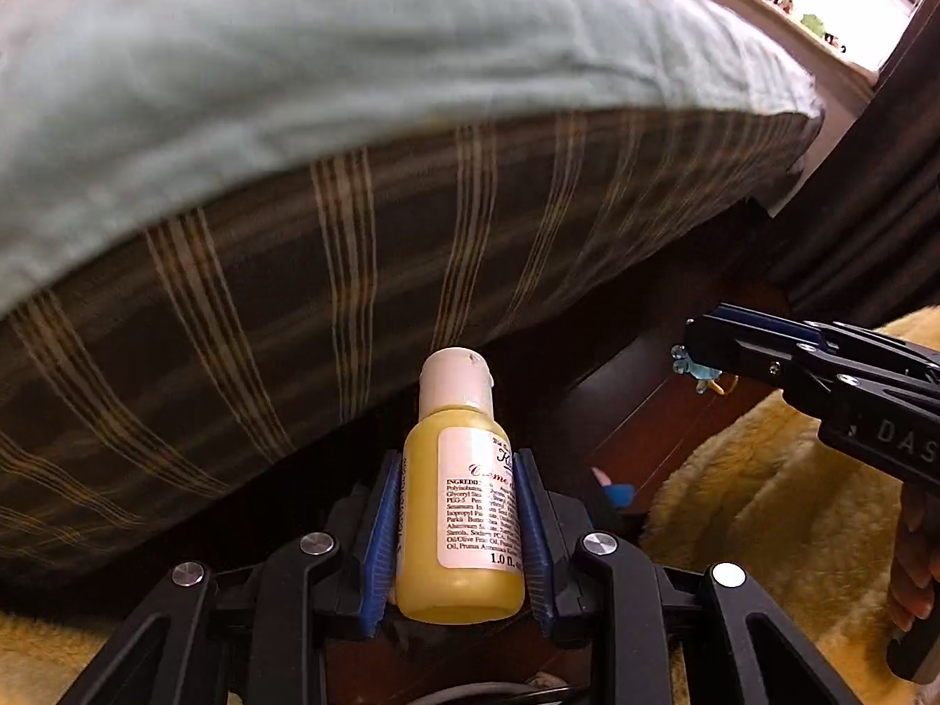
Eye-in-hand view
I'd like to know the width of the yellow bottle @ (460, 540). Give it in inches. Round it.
1 in
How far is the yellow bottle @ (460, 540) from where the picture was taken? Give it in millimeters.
80 mm
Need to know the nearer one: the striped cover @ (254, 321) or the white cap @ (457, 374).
The striped cover
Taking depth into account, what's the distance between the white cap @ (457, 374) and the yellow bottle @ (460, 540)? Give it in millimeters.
57 mm
